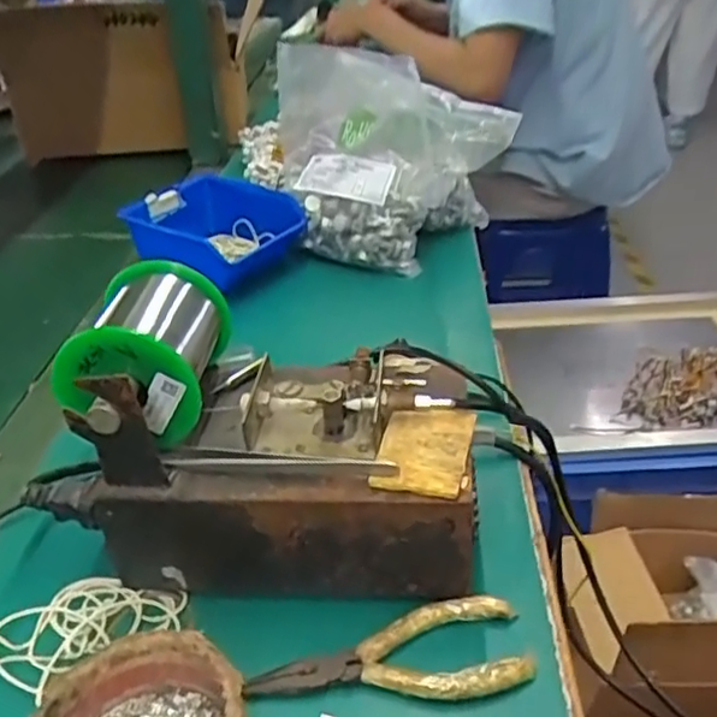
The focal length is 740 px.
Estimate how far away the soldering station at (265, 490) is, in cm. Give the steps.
Opposite edges: (66, 496), (474, 496)
Real size across the view: about 21.5 cm
Apparent size = 474 - 66 = 408 px
Distance = focal length * real size / apparent size = 740 * 21.5 / 408 = 39.0 cm
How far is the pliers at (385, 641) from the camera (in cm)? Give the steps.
Opposite edges: (244, 695), (535, 663)
Real size across the view: about 13.4 cm
Apparent size = sqrt((535 - 244)^2 + (695 - 663)^2) = 293 px
Distance = focal length * real size / apparent size = 740 * 13.4 / 293 = 33.8 cm
